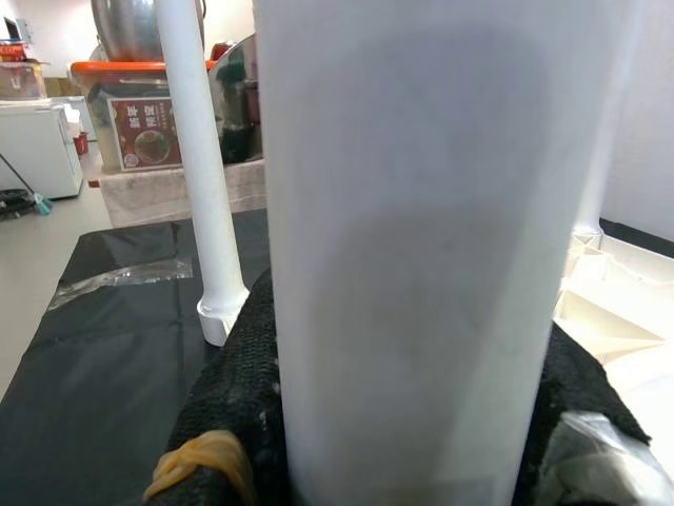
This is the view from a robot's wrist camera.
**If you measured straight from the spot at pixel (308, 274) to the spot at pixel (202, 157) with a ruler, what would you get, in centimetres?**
32.3 centimetres

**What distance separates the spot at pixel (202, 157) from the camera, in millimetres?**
356 millimetres

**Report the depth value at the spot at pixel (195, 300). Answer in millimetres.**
518 millimetres

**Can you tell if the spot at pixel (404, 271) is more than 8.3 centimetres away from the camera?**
no

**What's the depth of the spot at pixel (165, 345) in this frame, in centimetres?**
44.0 centimetres

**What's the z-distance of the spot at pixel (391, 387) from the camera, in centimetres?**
6.3 centimetres

